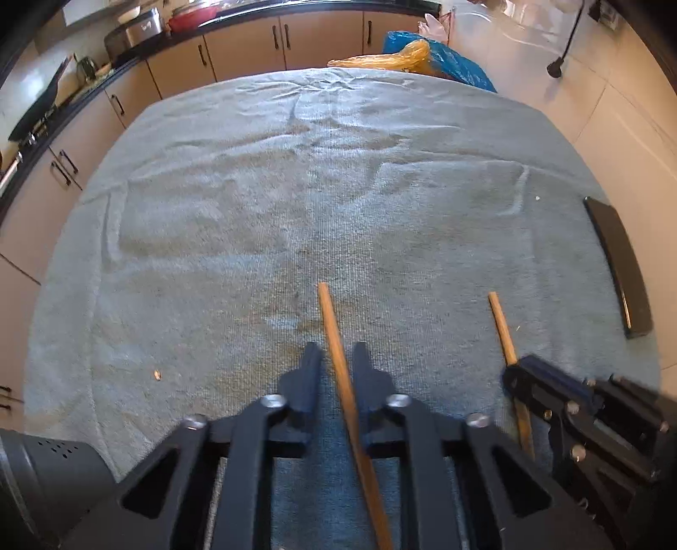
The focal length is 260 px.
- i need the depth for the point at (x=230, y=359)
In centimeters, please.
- 13 centimeters
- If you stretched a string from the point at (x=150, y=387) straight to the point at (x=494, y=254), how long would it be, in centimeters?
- 23 centimeters
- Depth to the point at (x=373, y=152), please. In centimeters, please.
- 19 centimeters
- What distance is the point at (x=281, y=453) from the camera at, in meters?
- 0.07 meters
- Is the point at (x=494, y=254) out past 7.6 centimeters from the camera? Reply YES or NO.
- YES
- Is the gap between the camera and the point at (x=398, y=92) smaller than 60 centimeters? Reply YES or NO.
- YES
